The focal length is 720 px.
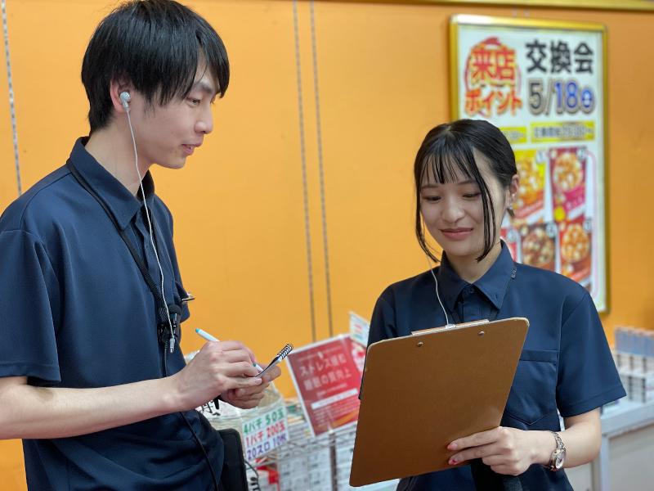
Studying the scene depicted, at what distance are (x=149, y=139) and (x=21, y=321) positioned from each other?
0.36 metres

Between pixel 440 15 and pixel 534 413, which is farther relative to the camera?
pixel 440 15

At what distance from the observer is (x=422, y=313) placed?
1504 millimetres

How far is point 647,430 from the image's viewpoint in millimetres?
2820

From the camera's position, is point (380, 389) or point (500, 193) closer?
point (380, 389)

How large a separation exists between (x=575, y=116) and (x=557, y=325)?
79.2 inches

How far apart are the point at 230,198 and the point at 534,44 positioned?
4.96ft

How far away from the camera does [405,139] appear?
280 cm

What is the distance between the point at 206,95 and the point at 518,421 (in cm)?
84

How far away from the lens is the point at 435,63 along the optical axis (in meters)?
2.85

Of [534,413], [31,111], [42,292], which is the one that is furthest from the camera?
[31,111]

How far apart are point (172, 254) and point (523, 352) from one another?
737 millimetres

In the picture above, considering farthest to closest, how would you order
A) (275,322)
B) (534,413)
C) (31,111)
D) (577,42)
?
(577,42) → (275,322) → (31,111) → (534,413)

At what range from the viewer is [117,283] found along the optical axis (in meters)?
1.18

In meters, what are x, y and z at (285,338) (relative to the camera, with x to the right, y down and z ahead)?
(-0.15, 0.33, 2.58)

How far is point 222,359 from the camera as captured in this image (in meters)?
1.16

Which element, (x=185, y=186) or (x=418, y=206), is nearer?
(x=418, y=206)

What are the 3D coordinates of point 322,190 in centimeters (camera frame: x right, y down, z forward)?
(-2, -20, 262)

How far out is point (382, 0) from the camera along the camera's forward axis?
2.67 meters

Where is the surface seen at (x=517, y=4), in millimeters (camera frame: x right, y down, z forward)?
(790, -1001, 3012)

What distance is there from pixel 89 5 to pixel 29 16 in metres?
0.17

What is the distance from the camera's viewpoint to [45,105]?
2.09m

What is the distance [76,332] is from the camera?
3.71 feet
